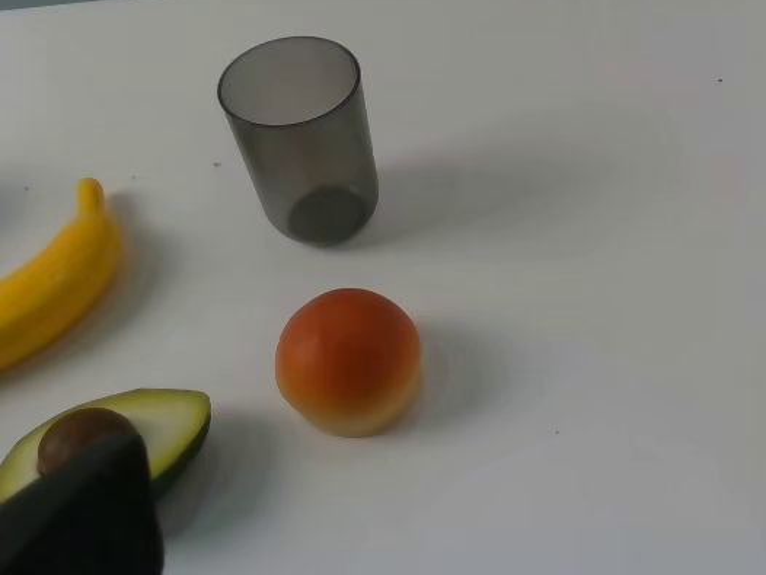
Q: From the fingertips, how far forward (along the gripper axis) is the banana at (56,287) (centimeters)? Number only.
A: 29.9
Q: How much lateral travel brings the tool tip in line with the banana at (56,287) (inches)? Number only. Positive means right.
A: -8.1
